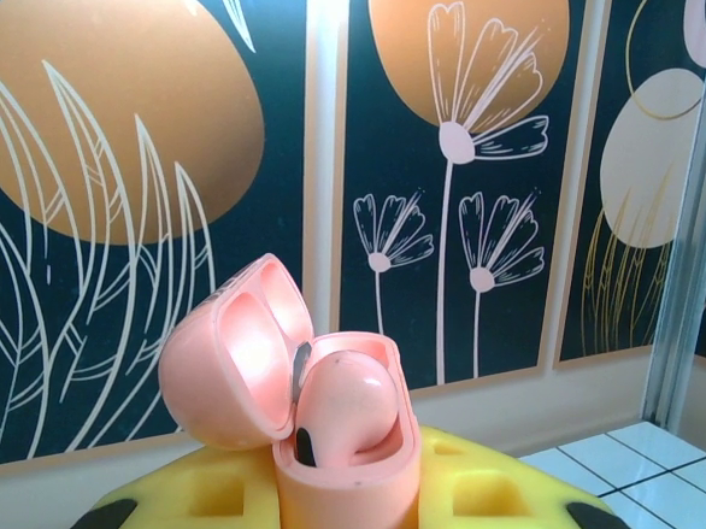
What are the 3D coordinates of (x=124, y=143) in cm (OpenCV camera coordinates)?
(-19.6, -10.3, 40.6)

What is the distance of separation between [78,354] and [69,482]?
0.13 meters

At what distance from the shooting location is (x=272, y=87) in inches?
17.62

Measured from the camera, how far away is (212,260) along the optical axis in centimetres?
45.7

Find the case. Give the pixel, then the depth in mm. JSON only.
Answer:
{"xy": [349, 485], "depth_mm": 59}

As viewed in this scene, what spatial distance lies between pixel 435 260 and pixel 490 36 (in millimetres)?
257

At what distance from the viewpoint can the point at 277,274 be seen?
10.5cm

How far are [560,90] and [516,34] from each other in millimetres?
95

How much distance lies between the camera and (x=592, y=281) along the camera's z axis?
2.249 ft

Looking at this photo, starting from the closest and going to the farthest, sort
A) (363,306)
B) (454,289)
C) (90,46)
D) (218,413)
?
(218,413), (90,46), (363,306), (454,289)

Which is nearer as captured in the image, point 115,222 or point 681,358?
point 115,222

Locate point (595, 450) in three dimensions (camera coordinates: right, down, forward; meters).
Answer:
(0.343, 0.262, 0.669)

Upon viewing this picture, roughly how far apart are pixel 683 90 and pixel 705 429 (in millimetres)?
515

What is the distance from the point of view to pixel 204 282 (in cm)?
45.8

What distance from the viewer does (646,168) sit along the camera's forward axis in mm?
682

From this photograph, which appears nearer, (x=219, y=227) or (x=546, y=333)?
(x=219, y=227)

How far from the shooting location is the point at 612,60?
61.5 centimetres

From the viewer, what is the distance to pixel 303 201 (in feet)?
1.58
